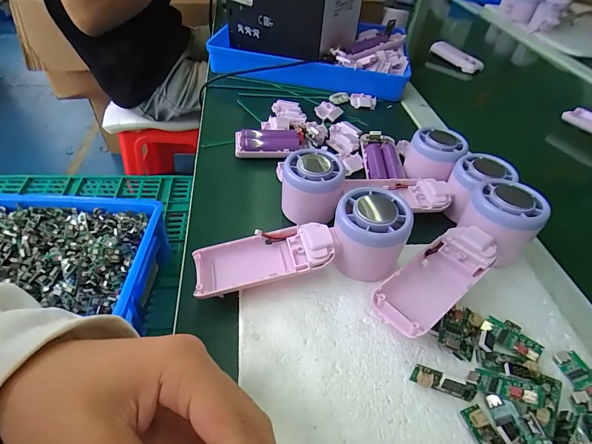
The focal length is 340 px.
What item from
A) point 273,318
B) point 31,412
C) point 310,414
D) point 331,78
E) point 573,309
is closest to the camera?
point 31,412

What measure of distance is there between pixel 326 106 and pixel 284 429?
0.403 meters

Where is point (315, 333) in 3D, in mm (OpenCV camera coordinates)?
(14, 78, 237)

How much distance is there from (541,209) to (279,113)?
31.9cm

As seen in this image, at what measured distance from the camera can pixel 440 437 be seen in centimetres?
19.7

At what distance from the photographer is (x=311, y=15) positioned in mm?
510

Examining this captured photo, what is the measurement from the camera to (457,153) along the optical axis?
337mm

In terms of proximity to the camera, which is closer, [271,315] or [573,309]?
[271,315]

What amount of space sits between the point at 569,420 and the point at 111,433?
0.242 metres

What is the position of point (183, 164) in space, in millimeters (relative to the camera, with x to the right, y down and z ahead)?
(-501, -255, 1498)

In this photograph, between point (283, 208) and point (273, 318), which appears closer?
point (273, 318)

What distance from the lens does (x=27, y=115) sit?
1623 mm

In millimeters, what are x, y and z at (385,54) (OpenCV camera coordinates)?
(140, -262, 526)

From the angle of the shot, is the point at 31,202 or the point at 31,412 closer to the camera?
the point at 31,412

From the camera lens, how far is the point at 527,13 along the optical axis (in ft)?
2.835

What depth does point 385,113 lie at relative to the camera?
0.508 m

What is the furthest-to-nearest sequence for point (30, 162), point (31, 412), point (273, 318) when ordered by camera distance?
point (30, 162)
point (273, 318)
point (31, 412)

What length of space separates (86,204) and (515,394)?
2.263 ft

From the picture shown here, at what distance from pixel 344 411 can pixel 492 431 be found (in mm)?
86

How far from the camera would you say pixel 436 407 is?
208mm

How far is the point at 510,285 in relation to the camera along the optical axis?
271 mm

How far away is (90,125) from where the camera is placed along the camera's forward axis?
155.7cm

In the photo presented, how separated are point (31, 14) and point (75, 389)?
124.4cm
